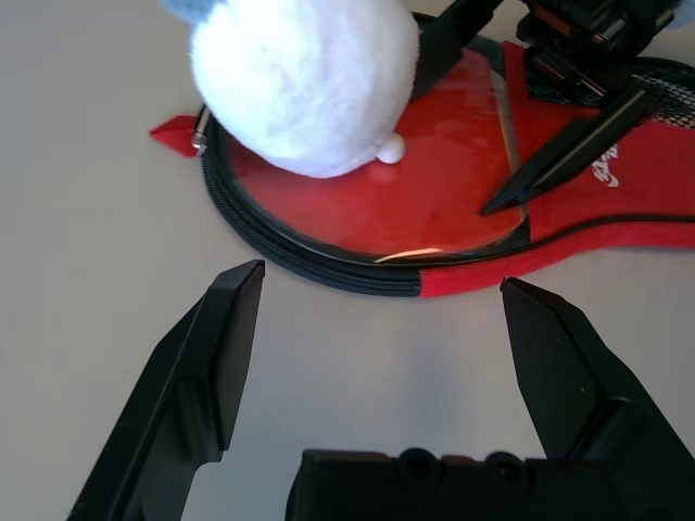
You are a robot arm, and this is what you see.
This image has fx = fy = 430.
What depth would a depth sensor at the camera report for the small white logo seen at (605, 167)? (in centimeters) Around 21.7 centimeters
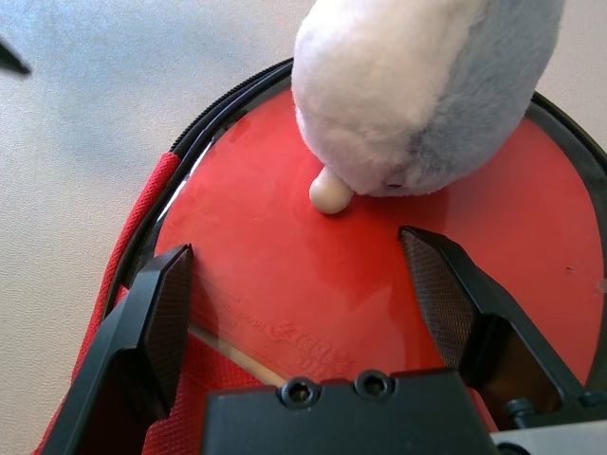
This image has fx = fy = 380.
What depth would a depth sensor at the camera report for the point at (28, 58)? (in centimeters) Around 18.8 centimeters
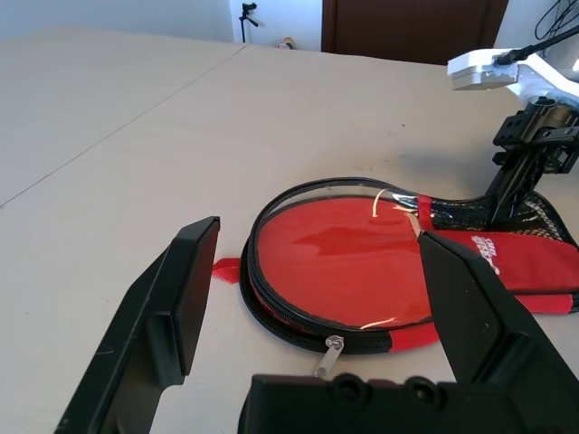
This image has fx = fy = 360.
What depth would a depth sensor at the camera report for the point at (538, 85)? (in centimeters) Around 28.4 centimeters
